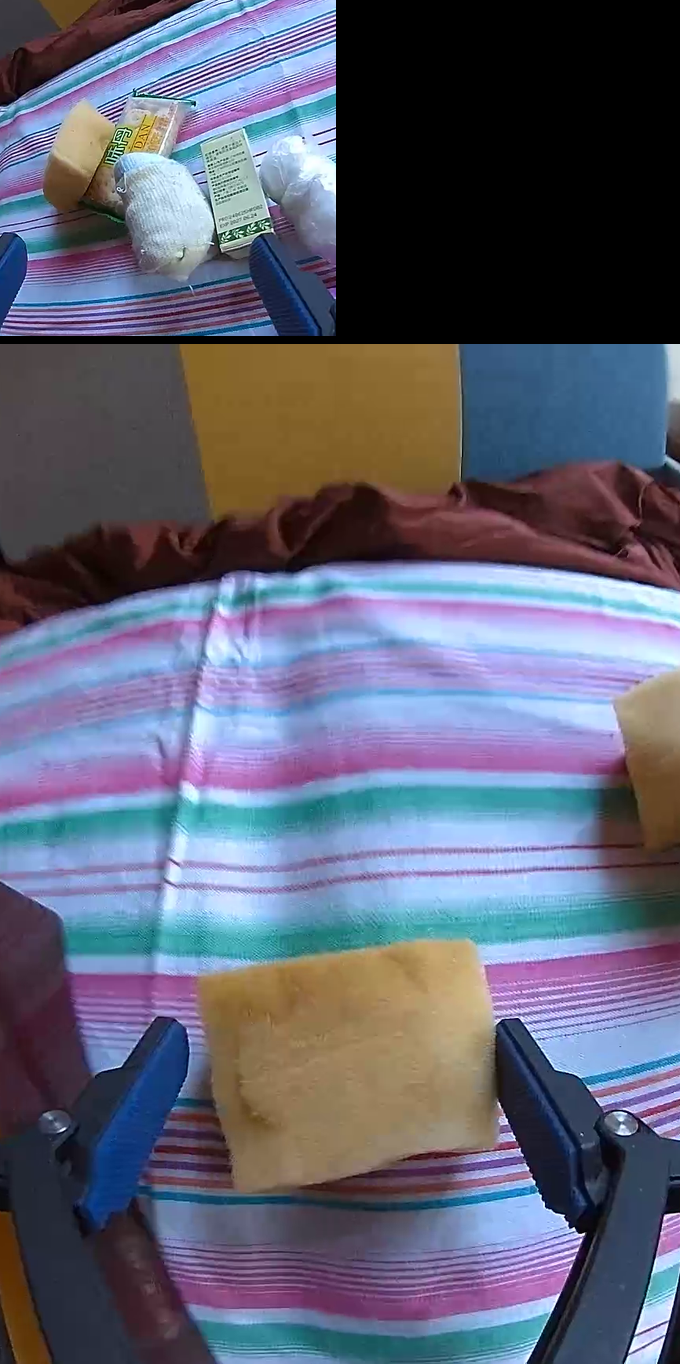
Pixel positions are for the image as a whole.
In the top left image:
Operator: What is the depth value of the green-and-white box at (x=236, y=187)?
[a] 20cm
[b] 10cm
Robot: a
Operator: I need the width of the white knit roll at (x=168, y=216).
[a] 11cm
[b] 5cm
[c] 23cm
Robot: b
